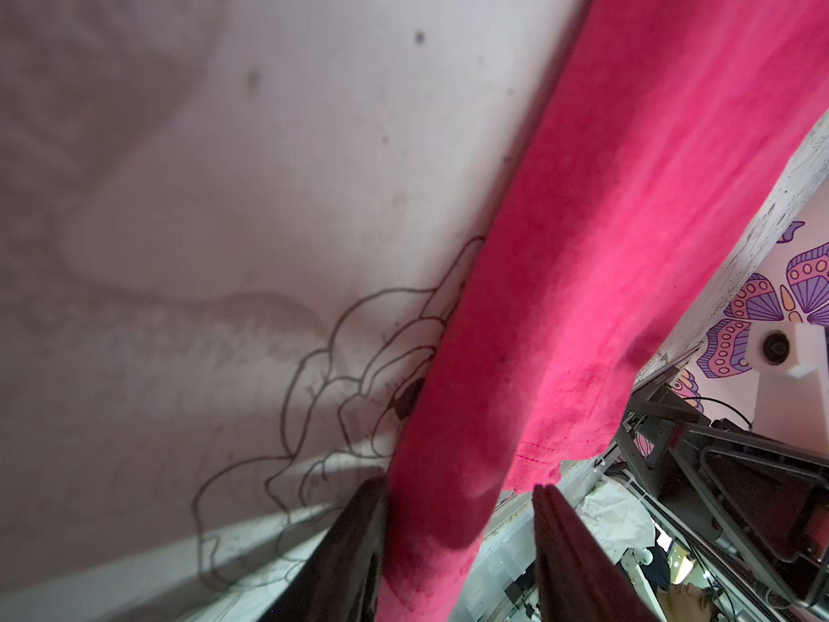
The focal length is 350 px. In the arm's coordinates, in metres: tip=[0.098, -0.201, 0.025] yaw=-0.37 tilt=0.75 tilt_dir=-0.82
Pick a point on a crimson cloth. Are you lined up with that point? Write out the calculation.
Crimson cloth: pixel (568, 257)
Going straight down, the gripper lands at: (463, 501)
Offset right in the picture ≈ 0.032 m
Offset up in the picture ≈ 0.059 m
Picture right, in the arm's axes = (cos(yaw), sin(yaw)) = (cos(-0.37), sin(-0.37)) = (0.932, -0.362)
Picture up, in the arm's axes = (-sin(yaw), cos(yaw)) = (0.362, 0.932)
Move = offset right × picture right + offset up × picture up = 0.032 × (0.932, -0.362) + 0.059 × (0.362, 0.932) = (0.051, 0.043) m
Target = tip + move = (0.098, -0.201) + (0.051, 0.043) = (0.149, -0.158) m
Distance to move = √(0.051² + 0.043²) = 0.067 m
Lined up (within 0.02 m)? 0.067 ≥ 0.02, so no
